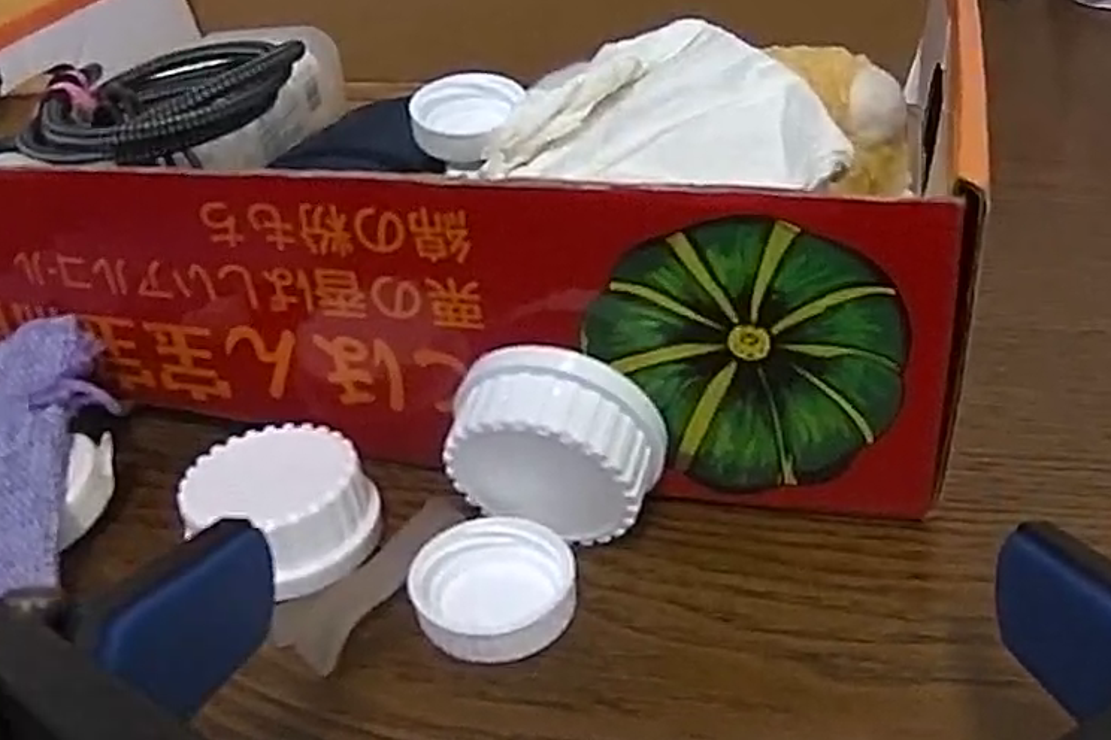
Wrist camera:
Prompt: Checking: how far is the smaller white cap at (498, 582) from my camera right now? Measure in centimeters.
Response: 19.1 cm

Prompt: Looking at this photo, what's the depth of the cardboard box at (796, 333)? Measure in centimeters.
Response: 19.2 cm

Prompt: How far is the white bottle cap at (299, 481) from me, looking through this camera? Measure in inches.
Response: 8.1 in

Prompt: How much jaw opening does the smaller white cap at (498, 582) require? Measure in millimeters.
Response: 30 mm

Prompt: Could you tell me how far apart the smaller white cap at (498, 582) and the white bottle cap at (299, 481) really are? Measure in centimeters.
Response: 4.5 cm

